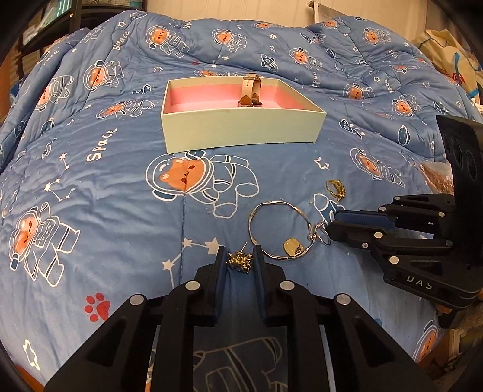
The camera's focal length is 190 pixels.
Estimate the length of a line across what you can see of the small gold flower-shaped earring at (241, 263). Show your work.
True span ≈ 1.6 cm
Endpoints: (235, 252), (247, 273)
Span in the image = √((247 − 235)² + (273 − 252)²) = 24 px
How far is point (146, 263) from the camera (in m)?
0.106
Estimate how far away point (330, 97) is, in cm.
33.0
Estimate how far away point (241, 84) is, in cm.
27.7
